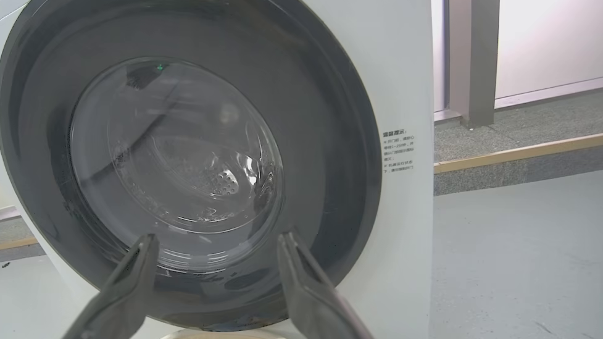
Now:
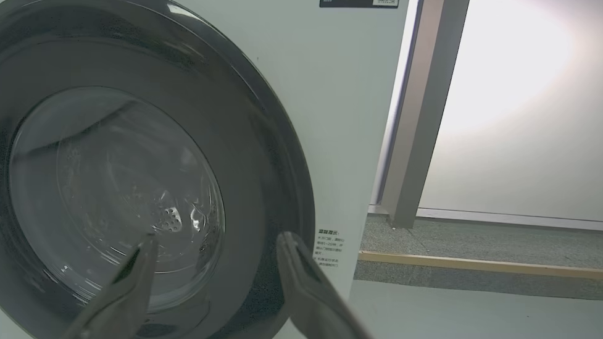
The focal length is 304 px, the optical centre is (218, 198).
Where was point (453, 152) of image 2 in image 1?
[523, 23]
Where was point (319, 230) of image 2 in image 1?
[384, 134]
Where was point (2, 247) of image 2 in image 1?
[86, 238]
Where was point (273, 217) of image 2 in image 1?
[327, 131]
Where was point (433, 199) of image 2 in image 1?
[511, 85]
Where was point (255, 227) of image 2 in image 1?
[311, 148]
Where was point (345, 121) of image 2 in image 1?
[382, 1]
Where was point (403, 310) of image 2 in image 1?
[501, 214]
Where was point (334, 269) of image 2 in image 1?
[409, 173]
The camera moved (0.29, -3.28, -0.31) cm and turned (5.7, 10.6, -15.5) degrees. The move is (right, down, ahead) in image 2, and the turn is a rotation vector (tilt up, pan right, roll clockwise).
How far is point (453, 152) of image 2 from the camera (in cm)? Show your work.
Same point in image 1: (523, 23)
Lens distortion: too large to triangulate
Depth by eye ~ 122.1 cm
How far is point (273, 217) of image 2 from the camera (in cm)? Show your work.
Same point in image 1: (327, 131)
Lens distortion: small
Without the rotation = (327, 131) rotated by (-5.7, -10.6, 15.5) degrees = (275, 187)
Parallax in y = 187 - 217 = -30 px
Pixels from centre = 187 - 198 = -11 px
Depth = (focal length * move down - pixels from centre * move ahead) / parallax = (304 * (-3.28) - (-11) * (-0.31)) / (-30) = (-997.12 - 3.41) / (-30) = -1000.53 / (-30) = 33.4 cm
